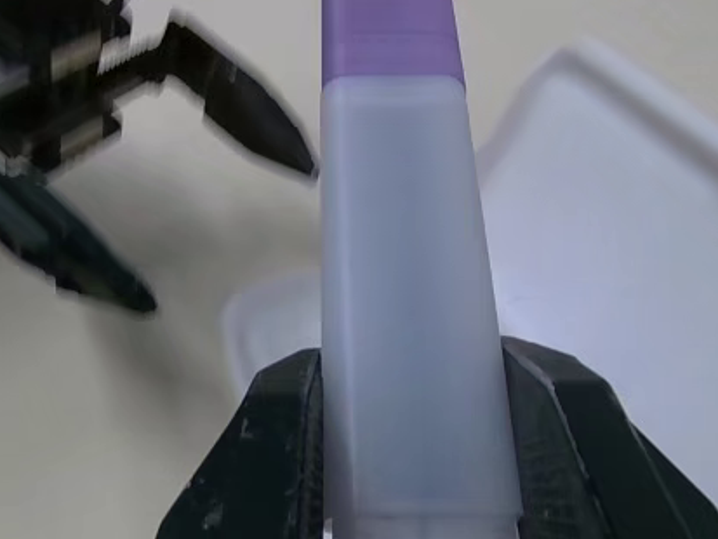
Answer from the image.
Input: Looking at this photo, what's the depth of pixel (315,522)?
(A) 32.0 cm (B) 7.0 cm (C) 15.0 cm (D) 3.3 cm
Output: (B) 7.0 cm
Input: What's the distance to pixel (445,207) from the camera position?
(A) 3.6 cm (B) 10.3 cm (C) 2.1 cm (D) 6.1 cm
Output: (B) 10.3 cm
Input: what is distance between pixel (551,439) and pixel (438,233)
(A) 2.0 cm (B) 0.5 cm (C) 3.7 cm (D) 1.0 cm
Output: (C) 3.7 cm
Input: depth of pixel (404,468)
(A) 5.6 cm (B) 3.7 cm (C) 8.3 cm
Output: (C) 8.3 cm
